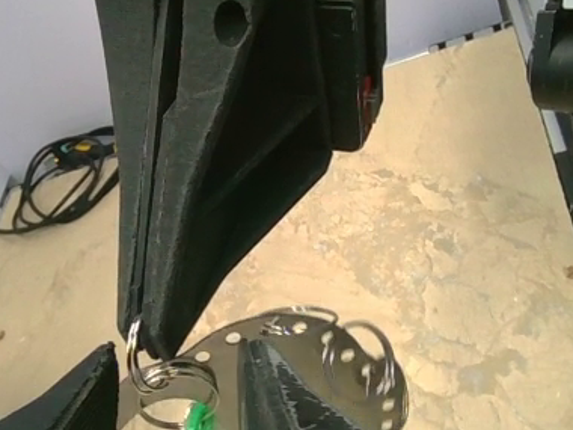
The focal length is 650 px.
The picture puts the spot at pixel <498, 184> at a depth of 57.4 cm.
The spot at pixel <403, 364> sits 49.2 cm from the camera.
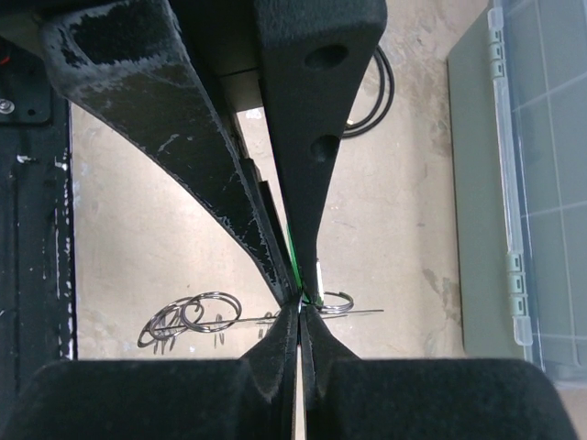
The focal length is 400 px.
The picture puts the spot at pixel <526, 135> at a depth of 38.0 cm.
The spot at pixel <152, 222> sits 39.1 cm from the camera.
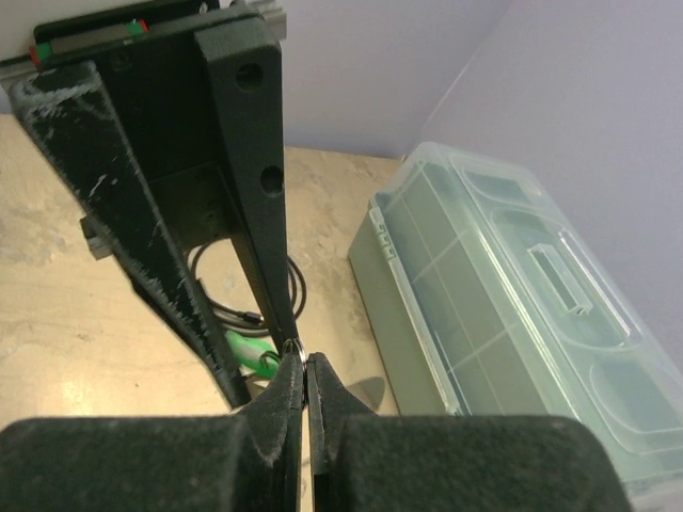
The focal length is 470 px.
The picture puts the spot at pixel <445, 402> at a depth of 44.9 cm.
The spot at pixel <393, 280> sits 55.7 cm from the camera.
